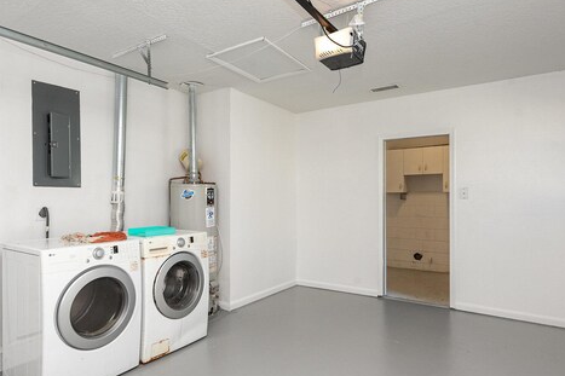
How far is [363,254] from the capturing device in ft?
15.0

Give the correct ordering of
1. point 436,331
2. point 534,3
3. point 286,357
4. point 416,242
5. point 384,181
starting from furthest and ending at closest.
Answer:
point 416,242 → point 384,181 → point 436,331 → point 286,357 → point 534,3

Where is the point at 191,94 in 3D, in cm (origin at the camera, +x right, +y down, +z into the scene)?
(-98, -100, 389)

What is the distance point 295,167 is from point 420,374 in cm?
304

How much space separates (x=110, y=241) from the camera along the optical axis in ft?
8.02

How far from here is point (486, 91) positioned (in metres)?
3.88

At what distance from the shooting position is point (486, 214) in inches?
153

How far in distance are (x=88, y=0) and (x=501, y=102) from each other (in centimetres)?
375

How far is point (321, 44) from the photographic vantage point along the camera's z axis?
7.00 ft

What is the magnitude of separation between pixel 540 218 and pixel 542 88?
1.23 m

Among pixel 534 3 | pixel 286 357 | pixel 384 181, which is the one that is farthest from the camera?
pixel 384 181

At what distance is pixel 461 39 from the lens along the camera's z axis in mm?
2797

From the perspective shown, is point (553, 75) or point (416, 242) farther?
point (416, 242)

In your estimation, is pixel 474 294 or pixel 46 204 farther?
pixel 474 294

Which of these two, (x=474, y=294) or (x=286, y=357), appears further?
(x=474, y=294)

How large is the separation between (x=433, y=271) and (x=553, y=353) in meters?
3.06

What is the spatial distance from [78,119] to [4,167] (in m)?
0.69

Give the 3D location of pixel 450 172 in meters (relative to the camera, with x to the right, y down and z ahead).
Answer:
(1.82, -0.17, 4.10)

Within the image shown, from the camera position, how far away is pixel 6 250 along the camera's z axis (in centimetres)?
233

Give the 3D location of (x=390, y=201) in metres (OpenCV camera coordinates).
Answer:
(1.86, 0.23, 6.50)

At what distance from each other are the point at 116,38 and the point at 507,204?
152 inches

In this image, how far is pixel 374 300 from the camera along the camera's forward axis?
4.31 m

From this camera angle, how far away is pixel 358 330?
3.35m
